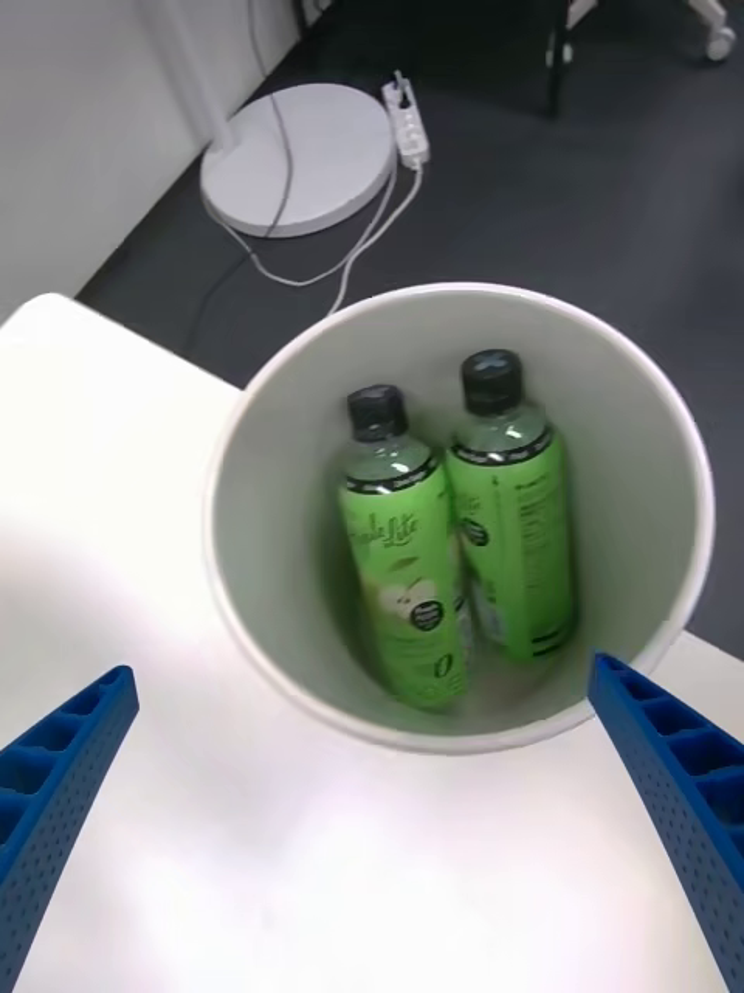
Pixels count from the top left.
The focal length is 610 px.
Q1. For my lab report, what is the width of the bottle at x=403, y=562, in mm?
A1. 62

